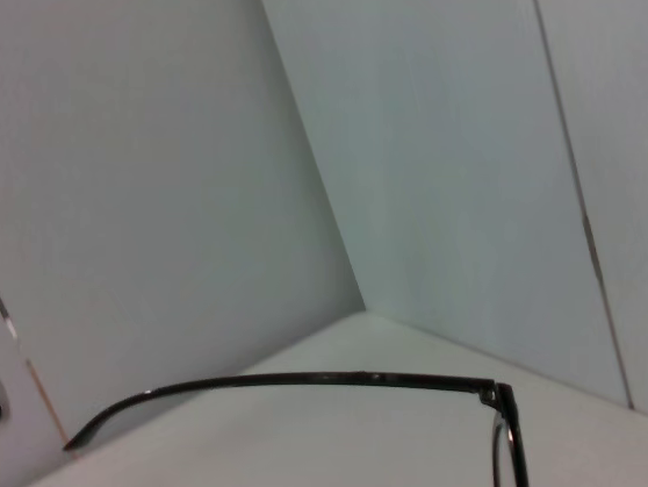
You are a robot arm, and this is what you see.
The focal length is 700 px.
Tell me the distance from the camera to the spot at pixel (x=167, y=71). 31.0 in
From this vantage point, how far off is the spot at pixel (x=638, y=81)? 17.7 in
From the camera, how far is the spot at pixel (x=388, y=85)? 27.1 in
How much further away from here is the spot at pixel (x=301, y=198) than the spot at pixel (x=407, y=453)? 11.6 in
